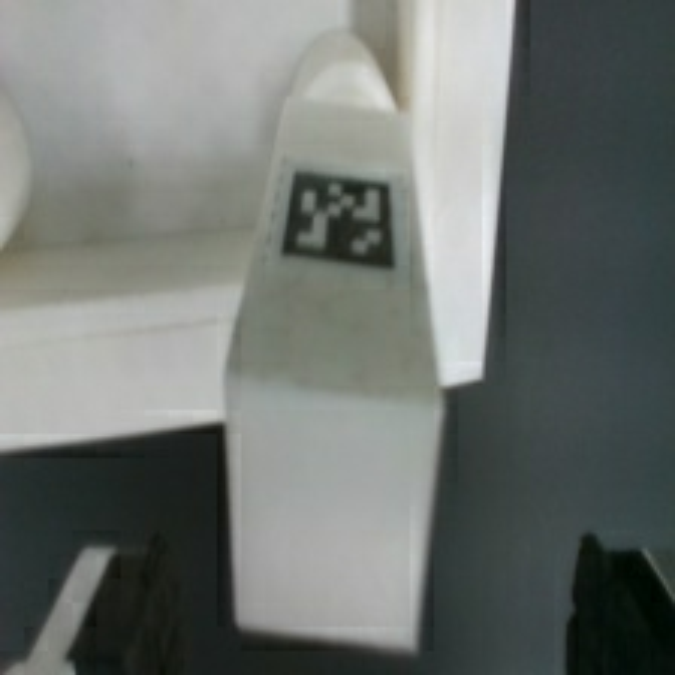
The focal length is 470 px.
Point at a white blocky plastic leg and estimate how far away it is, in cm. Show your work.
Position in the image: (332, 396)
Edge pixels: (233, 343), (432, 343)
Size in the image = 432 - 233 = 199 px
True size ≈ 3.0 cm
Depth = focal length × true size / size in the image = 470 × 3.0 / 199 = 7.1 cm
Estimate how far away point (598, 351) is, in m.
0.20
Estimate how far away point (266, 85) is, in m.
0.15
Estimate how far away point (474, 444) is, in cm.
20.4
